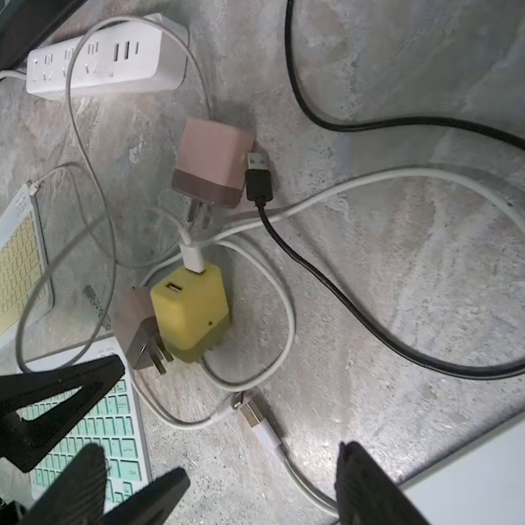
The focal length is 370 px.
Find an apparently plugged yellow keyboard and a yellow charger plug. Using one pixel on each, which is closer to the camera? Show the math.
Apparently plugged yellow keyboard: pixel (7, 265), depth ≈ 49.2 cm
Yellow charger plug: pixel (190, 304), depth ≈ 21.7 cm
Depths: 21.7 < 49.2
Closer: yellow charger plug
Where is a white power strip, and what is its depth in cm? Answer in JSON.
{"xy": [132, 59], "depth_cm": 26.7}
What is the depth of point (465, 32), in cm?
15.7
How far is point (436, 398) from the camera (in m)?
0.17
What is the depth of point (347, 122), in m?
0.19
